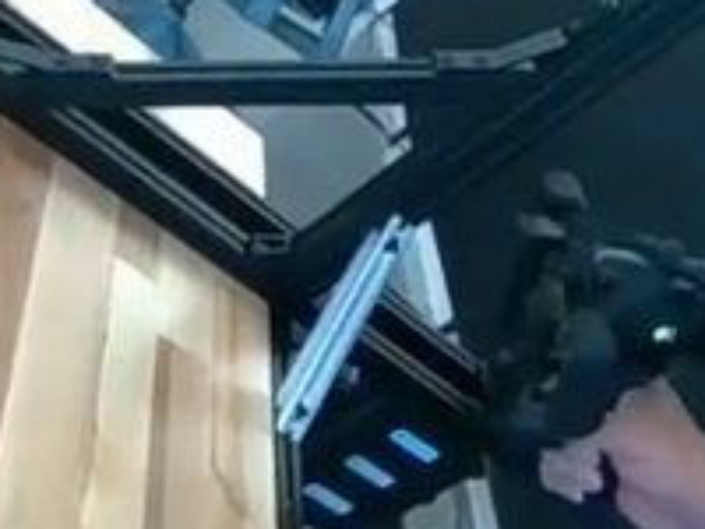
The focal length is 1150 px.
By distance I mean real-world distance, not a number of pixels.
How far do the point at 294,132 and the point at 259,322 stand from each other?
227 millimetres

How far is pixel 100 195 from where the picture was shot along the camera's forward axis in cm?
69.0

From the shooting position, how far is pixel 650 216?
270.4cm

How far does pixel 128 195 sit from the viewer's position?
2.322 ft

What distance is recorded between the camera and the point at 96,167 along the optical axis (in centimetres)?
69.2

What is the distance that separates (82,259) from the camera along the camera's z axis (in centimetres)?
64.4

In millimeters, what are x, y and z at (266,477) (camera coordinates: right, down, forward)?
(-51, 120, 665)

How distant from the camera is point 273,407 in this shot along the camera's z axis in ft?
2.339

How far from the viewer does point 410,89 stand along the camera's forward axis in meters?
0.670

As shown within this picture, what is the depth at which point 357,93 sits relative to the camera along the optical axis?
669mm

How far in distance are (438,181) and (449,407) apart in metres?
0.214

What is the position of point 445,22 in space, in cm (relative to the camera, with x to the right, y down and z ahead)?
(28.5, -75.2, 351.7)

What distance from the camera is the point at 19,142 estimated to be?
0.654m

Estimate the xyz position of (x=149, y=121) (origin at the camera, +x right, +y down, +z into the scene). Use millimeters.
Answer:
(-134, -94, 739)

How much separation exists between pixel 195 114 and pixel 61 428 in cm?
33.1

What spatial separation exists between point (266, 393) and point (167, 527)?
0.150 meters
